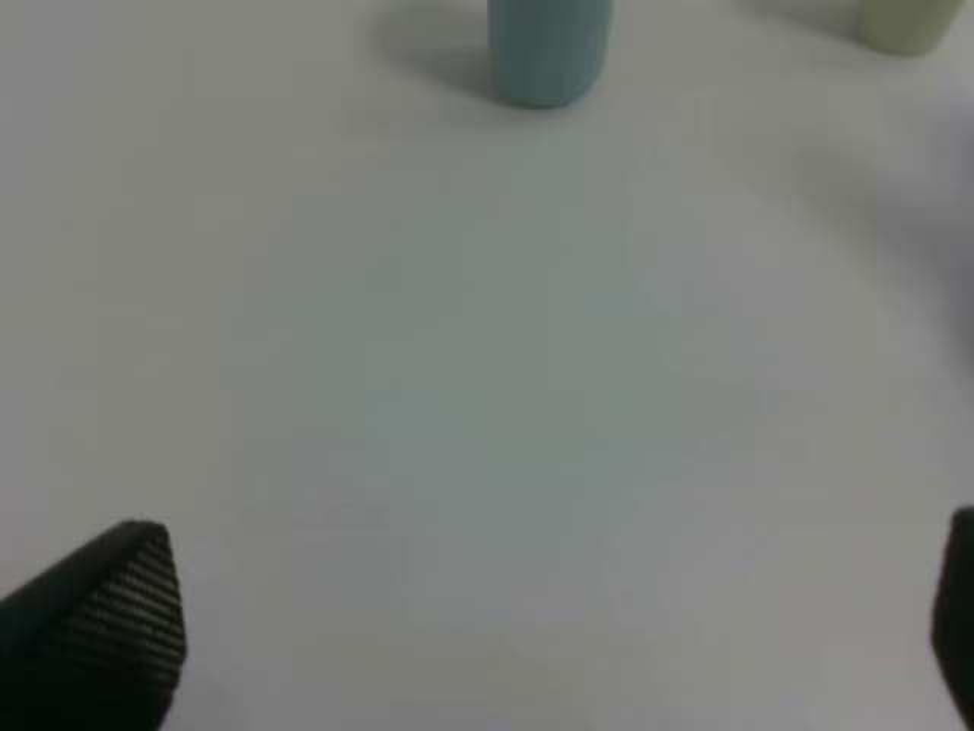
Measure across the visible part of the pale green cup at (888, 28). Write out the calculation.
Actual span ~ 5.0 cm
Edge pixels: (851, 28), (948, 28)
Apparent span = 948 - 851 = 97 px
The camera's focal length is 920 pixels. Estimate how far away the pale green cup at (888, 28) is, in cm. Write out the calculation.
Depth = focal length * actual span / apparent span = 920 * 5.0 / 97 = 47.4 cm
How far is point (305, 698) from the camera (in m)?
0.29
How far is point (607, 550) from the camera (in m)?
0.33
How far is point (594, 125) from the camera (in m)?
0.47
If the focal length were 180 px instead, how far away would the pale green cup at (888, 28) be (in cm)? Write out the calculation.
Depth = focal length * actual span / apparent span = 180 * 5.0 / 97 = 9.3 cm
